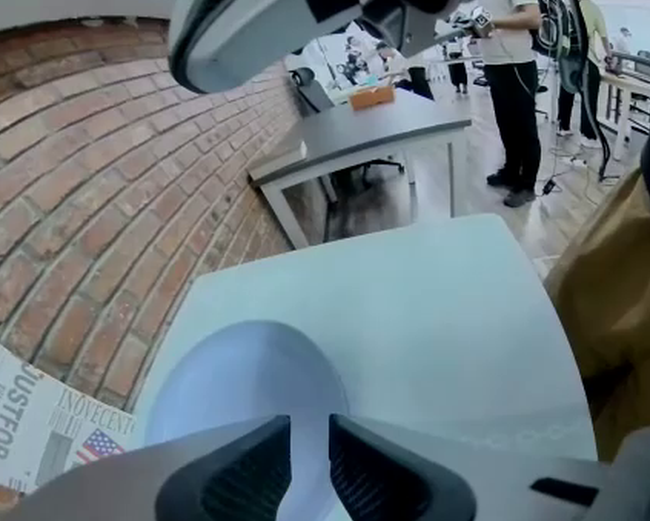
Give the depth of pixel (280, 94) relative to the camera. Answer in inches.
approx. 63.1 inches
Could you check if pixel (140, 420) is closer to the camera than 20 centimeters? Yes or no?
no
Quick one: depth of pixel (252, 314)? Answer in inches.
approx. 13.9 inches
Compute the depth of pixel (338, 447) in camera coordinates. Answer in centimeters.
approx. 8.0 centimeters
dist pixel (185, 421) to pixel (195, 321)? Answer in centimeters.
approx. 20.2 centimeters
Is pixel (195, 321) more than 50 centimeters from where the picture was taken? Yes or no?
no
